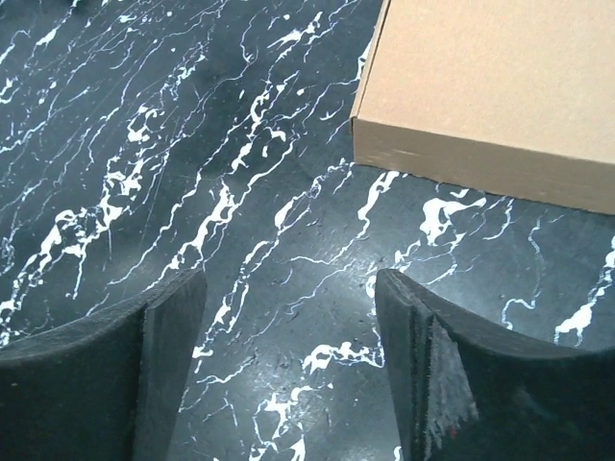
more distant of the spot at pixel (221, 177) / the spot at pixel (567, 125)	The spot at pixel (221, 177)
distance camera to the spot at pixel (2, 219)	0.391 m
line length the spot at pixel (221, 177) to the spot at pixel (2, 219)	0.244 m
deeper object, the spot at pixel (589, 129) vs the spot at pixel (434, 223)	The spot at pixel (434, 223)
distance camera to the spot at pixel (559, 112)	0.249 m
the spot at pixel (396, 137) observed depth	0.283 m
